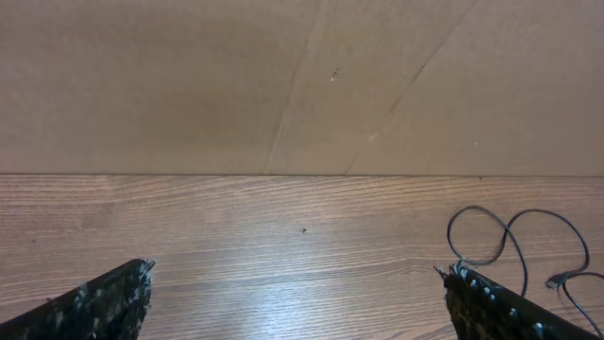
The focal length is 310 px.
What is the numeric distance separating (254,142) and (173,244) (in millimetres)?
184

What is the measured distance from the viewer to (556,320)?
0.06 meters

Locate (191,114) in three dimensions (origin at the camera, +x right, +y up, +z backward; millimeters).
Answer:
(-134, 67, -366)

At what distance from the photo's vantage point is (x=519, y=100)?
1.377 feet

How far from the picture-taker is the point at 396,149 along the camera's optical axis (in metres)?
0.50

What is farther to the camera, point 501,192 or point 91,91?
point 501,192

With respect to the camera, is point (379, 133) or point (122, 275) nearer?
point (122, 275)

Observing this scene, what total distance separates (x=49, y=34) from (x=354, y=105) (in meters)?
0.31

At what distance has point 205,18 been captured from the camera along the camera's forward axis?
10.29 inches

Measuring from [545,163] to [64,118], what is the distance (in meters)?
0.81

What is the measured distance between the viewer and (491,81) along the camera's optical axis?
1.239ft

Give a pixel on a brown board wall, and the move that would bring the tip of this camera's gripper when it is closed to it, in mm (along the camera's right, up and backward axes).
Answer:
(282,85), offset (-22, 129, -248)

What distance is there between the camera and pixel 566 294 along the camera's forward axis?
21.68 inches

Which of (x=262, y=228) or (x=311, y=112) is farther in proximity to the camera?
(x=262, y=228)

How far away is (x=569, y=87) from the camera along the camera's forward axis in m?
0.40

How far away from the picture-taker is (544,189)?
0.66 metres

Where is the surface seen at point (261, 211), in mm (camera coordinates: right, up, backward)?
(-65, -64, -487)

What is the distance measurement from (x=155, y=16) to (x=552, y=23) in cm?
38.2
